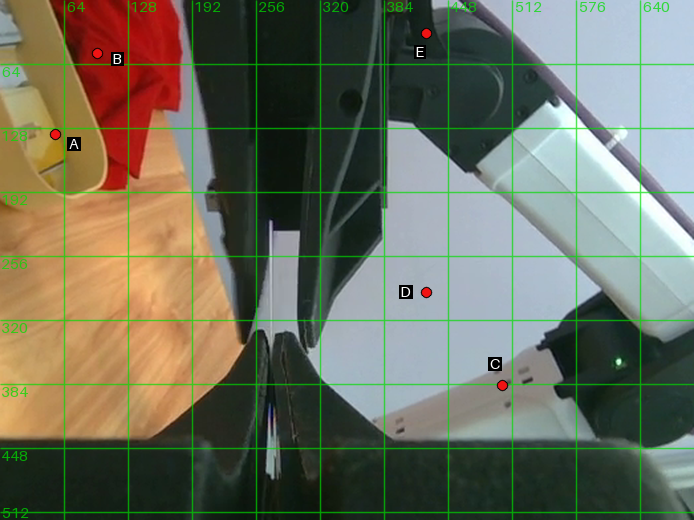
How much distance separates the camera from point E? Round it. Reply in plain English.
Along the camera's viewing axis, point E is 27 centimeters out.
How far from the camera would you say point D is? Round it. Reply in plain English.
Looking through the camera, point D is about 78 centimeters away.
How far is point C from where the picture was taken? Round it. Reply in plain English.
The z-distance from the camera to point C is 44 centimeters.
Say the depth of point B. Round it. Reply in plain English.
In camera coordinates, point B has a depth of 48 centimeters.
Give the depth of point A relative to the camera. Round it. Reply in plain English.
Point A is at a depth of 41 centimeters.
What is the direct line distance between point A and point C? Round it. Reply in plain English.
The actual distance between point A and point C is close to 38 centimeters.
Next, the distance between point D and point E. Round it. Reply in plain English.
The distance from point D to point E is 53 centimeters.
